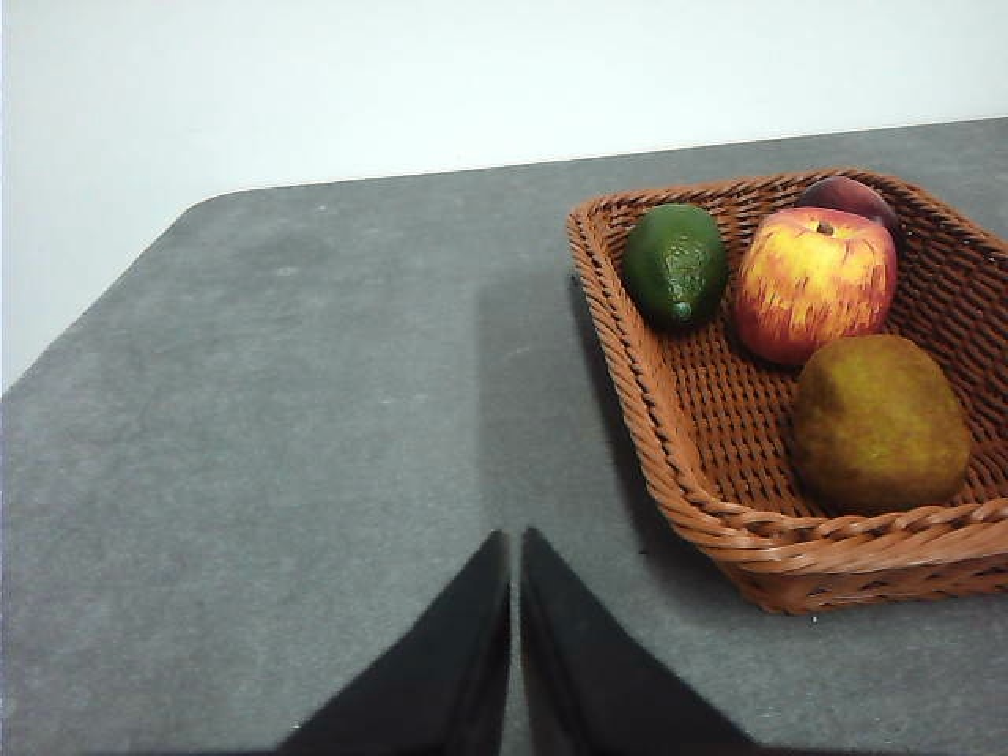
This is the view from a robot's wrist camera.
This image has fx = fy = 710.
Pushing the dark plum near column 852, row 196 leftward: does that bring it nearer the image centre?
Answer: Yes.
If the camera were centred on the golden oval fruit near column 879, row 424 and should pan to centre the green avocado near column 678, row 259, which pan direction would be an error, right or left?
Answer: Right.
If the robot must leave behind whichever item appears nearer the top of the photo, which of the green avocado near column 678, row 259 or the golden oval fruit near column 879, row 424 does it take?
Answer: The golden oval fruit.
With +z pointing forward from the camera, does the golden oval fruit near column 879, row 424 have the lesser z coordinate compared with the green avocado near column 678, row 259?
Answer: Yes.
To put a marker next to the green avocado near column 678, row 259 on the side farthest from the dark plum near column 852, row 196, should it go on the left or right of the green avocado near column 678, row 259 in the photo?
Answer: Left.
